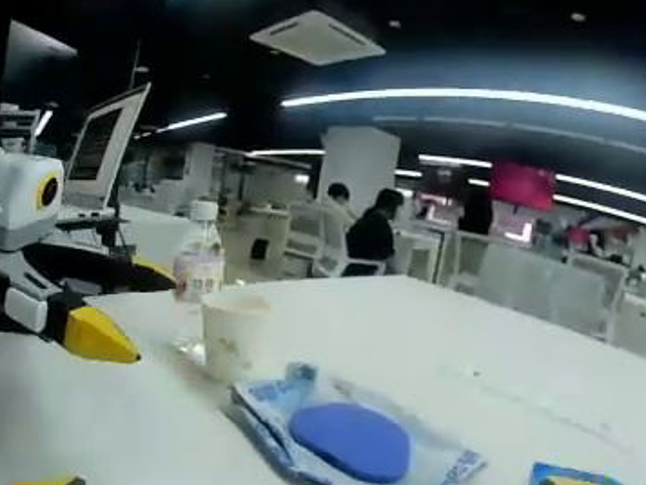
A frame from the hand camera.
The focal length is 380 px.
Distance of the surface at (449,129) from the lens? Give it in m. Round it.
5.27 meters.

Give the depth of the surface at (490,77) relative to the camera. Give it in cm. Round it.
364 centimeters.

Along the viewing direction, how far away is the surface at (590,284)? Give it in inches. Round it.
41 inches.

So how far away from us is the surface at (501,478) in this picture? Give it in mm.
260 millimeters.

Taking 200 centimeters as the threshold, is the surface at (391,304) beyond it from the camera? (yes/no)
No.

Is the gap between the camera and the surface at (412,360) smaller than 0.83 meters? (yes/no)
Yes.

